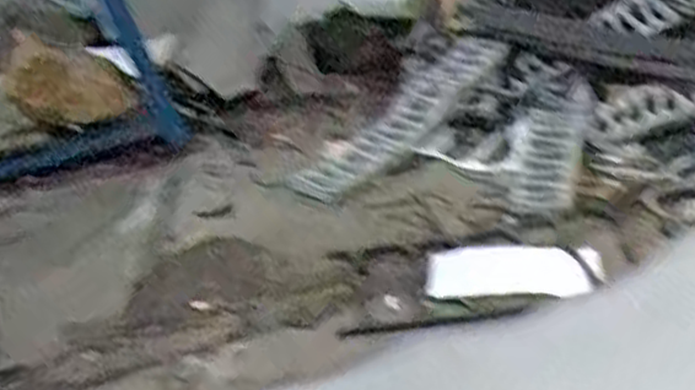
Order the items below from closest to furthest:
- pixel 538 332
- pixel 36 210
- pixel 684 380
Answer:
pixel 684 380
pixel 538 332
pixel 36 210

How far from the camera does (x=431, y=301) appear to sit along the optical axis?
117.9cm

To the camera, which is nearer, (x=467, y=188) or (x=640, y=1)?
(x=467, y=188)

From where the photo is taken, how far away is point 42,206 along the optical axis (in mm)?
1801

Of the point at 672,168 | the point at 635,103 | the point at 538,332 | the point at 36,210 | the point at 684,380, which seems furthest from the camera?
the point at 36,210

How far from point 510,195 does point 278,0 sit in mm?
1005

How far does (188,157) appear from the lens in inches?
70.19

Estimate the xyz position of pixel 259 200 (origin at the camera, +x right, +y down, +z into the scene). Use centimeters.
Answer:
(-14.8, 0.9, 149.8)

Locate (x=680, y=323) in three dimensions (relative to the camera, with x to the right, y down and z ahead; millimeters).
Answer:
(405, 156, 1051)

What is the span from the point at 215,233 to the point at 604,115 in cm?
74.9

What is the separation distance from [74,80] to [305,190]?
421 mm

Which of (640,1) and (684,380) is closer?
(684,380)

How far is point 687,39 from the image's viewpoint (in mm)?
1700

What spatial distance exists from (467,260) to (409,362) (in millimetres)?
231

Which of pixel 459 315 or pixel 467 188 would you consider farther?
pixel 467 188

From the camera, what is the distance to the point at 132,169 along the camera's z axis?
5.735 feet

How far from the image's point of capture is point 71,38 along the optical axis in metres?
2.168

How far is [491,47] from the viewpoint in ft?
5.883

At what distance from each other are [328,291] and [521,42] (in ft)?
2.600

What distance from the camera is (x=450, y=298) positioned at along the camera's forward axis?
118.0cm

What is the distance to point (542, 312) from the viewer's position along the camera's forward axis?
3.752ft

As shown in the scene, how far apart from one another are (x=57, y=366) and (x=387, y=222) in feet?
1.972

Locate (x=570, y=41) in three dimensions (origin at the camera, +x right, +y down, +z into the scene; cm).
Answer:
(45.2, -31.3, 177.1)
